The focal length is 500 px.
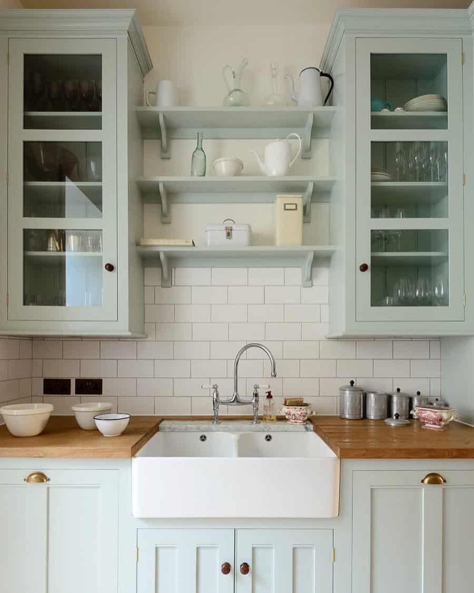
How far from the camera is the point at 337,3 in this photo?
248 centimetres

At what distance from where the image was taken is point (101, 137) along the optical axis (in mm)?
2148

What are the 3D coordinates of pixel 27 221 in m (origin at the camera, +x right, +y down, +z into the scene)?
(-0.89, -0.32, 2.13)

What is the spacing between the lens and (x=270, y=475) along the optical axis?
1790 mm

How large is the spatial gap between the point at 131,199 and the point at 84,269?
37 centimetres

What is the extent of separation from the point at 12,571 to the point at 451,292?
79.8 inches

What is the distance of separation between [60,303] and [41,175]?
21.9 inches

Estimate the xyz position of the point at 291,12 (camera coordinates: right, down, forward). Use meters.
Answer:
(0.27, -1.42, 2.51)

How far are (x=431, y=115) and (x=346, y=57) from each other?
45 cm

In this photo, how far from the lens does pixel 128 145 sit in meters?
2.18

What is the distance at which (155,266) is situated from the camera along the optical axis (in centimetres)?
252

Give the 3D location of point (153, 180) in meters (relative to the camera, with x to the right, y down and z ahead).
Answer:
(-0.38, -0.53, 2.31)

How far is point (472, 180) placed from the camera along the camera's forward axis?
2.17 meters

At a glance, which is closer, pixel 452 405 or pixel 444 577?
pixel 444 577

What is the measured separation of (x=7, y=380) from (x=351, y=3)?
2.46 metres

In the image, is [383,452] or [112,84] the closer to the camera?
[383,452]

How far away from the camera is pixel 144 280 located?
2.53 meters

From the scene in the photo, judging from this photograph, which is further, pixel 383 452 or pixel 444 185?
pixel 444 185

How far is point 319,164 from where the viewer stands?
8.40ft

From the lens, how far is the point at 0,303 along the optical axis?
6.95 feet

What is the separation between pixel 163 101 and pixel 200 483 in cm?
172
